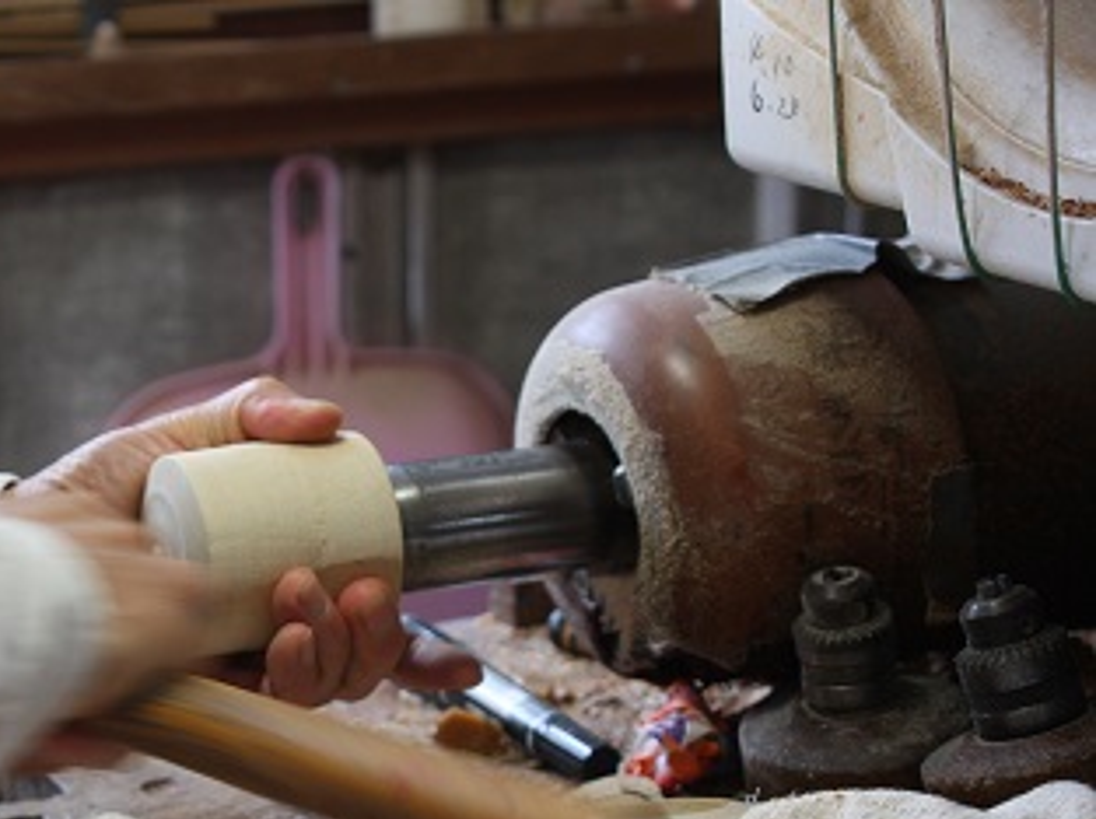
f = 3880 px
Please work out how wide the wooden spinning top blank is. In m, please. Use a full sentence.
The wooden spinning top blank is approximately 0.06 metres in width.

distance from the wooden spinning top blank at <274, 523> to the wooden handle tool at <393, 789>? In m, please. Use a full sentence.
The segment joining the wooden spinning top blank at <274, 523> and the wooden handle tool at <393, 789> has a length of 0.22 metres.

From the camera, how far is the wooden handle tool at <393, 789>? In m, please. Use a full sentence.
The wooden handle tool at <393, 789> appears at a camera distance of 1.02 metres.

